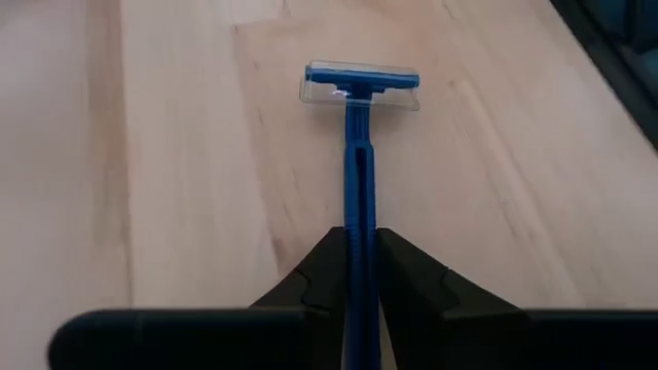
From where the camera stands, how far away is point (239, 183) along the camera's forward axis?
0.374 ft

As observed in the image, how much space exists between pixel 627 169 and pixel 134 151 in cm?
17.7

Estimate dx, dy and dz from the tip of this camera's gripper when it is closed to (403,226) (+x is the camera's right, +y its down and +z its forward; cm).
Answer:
(1.3, -0.6, 0.0)

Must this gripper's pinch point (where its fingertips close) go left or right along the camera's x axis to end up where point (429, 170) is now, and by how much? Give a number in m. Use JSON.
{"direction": "right", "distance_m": 0.024}

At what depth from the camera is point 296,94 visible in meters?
0.127

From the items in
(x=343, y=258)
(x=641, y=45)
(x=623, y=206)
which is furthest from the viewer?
(x=641, y=45)

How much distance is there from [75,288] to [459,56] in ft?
0.524

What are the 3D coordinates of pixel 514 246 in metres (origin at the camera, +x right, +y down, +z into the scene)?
(0.060, 0.019, 0.108)

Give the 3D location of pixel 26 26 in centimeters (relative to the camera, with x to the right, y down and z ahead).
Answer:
(-12.7, -6.7, 13.7)

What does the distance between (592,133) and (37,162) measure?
202mm

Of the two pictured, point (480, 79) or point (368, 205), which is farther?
point (480, 79)

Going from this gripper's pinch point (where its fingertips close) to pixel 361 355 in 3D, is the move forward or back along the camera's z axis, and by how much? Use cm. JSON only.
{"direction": "back", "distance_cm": 2.0}

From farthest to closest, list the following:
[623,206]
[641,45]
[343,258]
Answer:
[641,45] > [623,206] > [343,258]

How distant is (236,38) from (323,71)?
0.051 m

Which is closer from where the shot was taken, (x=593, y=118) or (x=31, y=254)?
(x=31, y=254)

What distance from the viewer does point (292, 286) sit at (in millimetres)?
68

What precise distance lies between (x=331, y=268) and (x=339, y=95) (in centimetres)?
6.4

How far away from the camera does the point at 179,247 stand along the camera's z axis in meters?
0.106

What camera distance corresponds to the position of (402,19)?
0.142 metres

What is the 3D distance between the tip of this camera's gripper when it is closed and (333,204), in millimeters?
17

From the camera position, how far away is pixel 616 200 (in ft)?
0.376

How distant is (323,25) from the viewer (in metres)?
0.140

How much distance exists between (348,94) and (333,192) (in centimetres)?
3.4

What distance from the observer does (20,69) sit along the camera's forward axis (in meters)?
0.129

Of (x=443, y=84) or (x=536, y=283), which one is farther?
(x=443, y=84)

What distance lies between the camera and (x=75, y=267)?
0.103m

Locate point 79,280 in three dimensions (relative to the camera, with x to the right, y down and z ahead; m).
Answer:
(-0.078, 0.028, 0.102)
